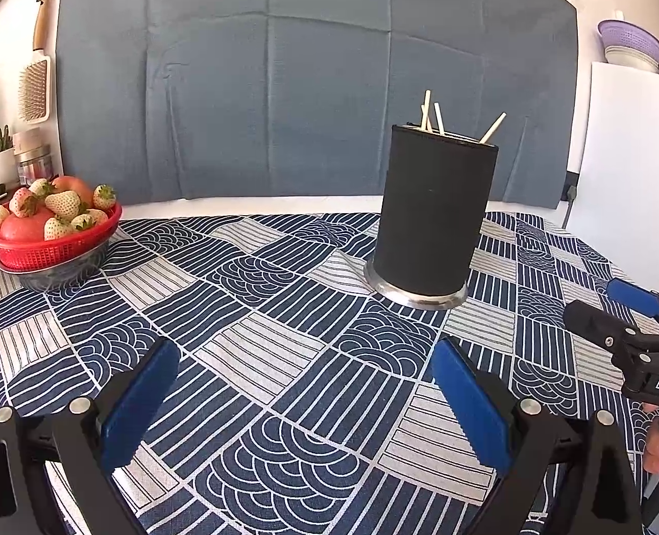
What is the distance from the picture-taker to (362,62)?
0.433m

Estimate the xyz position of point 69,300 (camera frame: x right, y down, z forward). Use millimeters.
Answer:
(-252, 36, 228)

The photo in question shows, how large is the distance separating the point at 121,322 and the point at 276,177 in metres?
0.355

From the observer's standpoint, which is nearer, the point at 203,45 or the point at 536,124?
the point at 203,45

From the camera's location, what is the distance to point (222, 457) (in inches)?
5.76

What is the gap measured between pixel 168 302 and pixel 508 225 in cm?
57.1

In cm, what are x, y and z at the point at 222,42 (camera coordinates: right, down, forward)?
(-15.6, -34.1, 36.5)

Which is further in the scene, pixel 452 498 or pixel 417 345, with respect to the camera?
pixel 417 345

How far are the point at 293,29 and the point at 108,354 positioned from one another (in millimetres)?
490

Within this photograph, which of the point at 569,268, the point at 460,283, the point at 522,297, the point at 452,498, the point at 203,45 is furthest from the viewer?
the point at 569,268

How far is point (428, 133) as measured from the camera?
231 millimetres

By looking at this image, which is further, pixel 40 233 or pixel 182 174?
pixel 182 174

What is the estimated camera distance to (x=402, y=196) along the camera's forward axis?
270mm

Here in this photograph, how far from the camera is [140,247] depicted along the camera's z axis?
0.339 meters

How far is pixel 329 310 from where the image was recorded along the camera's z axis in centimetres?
28.0

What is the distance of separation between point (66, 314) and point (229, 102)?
0.377 meters

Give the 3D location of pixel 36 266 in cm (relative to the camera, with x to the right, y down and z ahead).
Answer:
(-26.5, 0.4, 19.3)

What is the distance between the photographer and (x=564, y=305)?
0.314 m

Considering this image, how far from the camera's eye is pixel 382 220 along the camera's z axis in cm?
30.7

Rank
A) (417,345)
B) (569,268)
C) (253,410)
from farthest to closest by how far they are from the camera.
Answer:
(569,268), (417,345), (253,410)

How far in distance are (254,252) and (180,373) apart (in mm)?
190

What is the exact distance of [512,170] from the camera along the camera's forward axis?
2.015 feet

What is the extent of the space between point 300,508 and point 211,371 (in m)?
0.114
